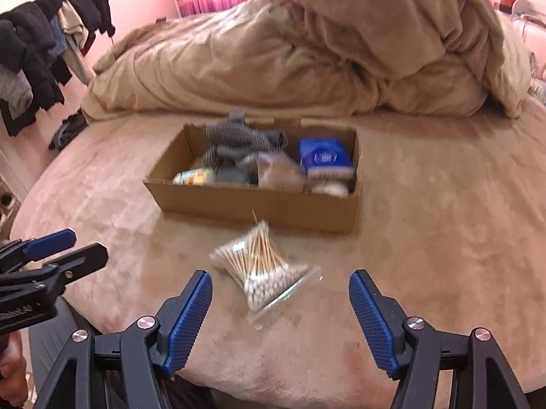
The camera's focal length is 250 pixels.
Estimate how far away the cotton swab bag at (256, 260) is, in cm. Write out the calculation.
Physical size ≈ 7.0 cm
Edges: (240, 239), (282, 293)
Size in pixels = √((282 − 240)² + (293 − 239)²) = 68 px
Distance from the camera = focal length × physical size ÷ size in pixels = 250 × 7.0 ÷ 68 = 25.7 cm
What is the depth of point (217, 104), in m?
0.484
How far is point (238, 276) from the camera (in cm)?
23.5
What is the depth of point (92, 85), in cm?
63.1
